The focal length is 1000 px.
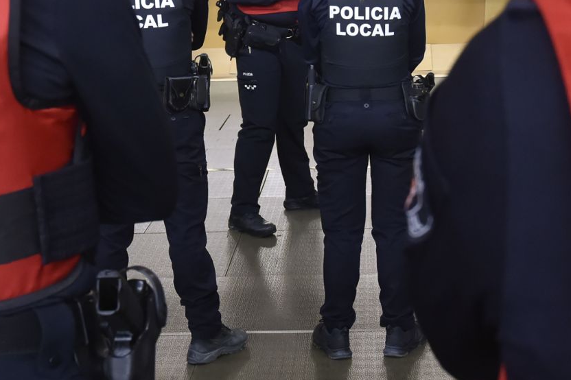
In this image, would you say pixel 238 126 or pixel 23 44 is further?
pixel 238 126

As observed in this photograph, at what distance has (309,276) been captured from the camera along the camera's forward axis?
394 cm

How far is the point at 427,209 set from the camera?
2.33ft

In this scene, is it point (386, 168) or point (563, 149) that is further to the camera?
point (386, 168)

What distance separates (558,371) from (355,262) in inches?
98.3

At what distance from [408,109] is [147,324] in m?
1.81

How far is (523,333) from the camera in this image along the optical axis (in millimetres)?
657

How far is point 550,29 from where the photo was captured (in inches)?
24.3

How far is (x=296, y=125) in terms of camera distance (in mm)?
4602

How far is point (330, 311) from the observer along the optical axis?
3173 mm

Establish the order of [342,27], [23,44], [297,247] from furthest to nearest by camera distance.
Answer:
[297,247] > [342,27] > [23,44]

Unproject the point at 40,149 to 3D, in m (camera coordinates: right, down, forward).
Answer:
(-0.28, -0.05, 1.17)

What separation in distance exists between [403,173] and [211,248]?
1477 millimetres

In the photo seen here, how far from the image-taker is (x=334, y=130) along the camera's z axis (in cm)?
302

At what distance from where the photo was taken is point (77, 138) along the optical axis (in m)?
1.23

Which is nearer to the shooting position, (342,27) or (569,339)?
(569,339)

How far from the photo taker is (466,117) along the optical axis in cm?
65

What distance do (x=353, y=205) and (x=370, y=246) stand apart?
122cm

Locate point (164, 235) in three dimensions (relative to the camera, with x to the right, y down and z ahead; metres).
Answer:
(-0.53, 0.20, 4.52)

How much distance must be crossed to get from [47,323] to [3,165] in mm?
187

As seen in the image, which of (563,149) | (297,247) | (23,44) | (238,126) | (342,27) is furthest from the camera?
(238,126)

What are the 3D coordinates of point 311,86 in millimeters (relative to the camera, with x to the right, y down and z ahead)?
(82, -326, 3134)
